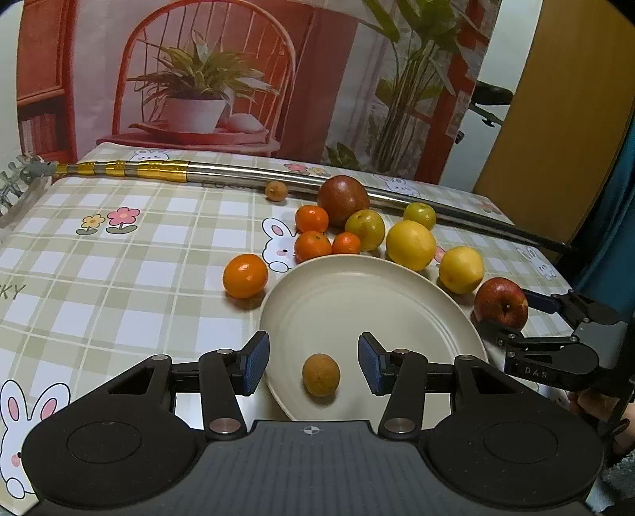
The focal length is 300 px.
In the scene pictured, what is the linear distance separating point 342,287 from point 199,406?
16.2cm

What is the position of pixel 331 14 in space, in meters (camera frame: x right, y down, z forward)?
(0.042, -0.552, 0.469)

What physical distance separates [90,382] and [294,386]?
0.15 m

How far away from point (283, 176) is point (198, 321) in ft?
0.80

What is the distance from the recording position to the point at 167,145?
0.60 m

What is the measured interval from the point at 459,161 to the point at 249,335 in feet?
3.91

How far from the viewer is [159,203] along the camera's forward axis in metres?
0.32

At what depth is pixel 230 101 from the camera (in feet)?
1.88

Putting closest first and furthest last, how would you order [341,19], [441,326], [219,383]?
[219,383] → [441,326] → [341,19]

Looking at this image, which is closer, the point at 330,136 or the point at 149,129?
the point at 149,129

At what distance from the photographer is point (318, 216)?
0.32 m

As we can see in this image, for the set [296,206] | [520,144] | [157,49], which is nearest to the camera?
[296,206]

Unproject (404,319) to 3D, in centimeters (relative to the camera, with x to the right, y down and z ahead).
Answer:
(8.5, 4.8, 26.1)

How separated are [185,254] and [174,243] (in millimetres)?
21

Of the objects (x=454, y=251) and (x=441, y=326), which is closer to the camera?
(x=441, y=326)

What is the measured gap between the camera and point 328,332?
0.23 metres

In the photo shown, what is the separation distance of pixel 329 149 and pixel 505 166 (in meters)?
0.46

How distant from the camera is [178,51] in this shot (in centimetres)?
45.7

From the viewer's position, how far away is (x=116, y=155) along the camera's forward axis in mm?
409

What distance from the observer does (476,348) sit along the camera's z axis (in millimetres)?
228

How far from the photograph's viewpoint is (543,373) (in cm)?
16.7

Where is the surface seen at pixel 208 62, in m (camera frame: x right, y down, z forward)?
(-0.220, -0.439, 0.496)

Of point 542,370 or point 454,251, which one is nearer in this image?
point 542,370
